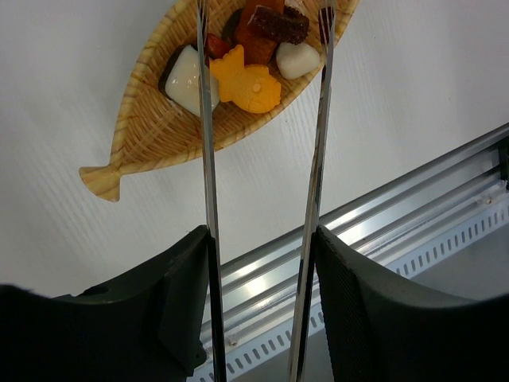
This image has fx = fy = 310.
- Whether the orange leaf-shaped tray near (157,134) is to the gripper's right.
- no
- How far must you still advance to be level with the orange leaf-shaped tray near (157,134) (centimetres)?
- about 10.7 cm
